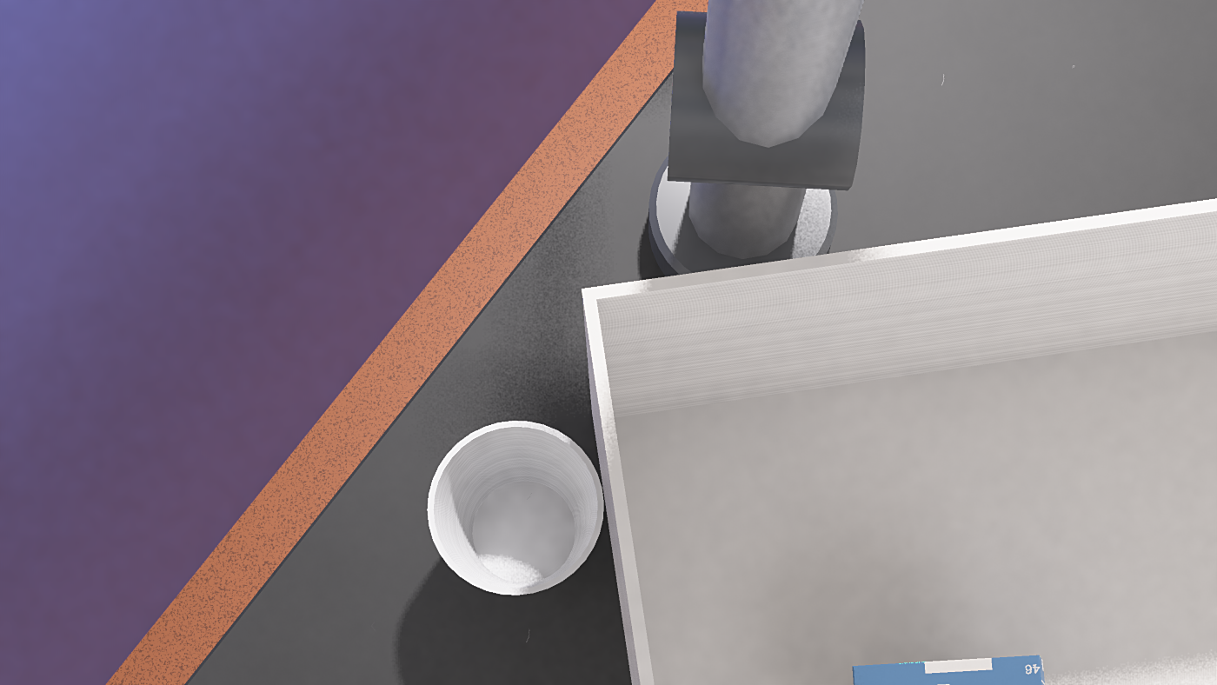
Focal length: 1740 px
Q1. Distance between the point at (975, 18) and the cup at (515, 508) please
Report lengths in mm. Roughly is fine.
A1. 387 mm

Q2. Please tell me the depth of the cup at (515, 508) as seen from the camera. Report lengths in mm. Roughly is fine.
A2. 922 mm

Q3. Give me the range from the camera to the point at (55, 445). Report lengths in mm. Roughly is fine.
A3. 1168 mm

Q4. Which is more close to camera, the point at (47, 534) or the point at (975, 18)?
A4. The point at (975, 18)

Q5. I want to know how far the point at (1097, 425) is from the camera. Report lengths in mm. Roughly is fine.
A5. 932 mm

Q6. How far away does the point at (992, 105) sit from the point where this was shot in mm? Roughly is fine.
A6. 987 mm

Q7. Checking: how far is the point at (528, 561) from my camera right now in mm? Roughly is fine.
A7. 914 mm

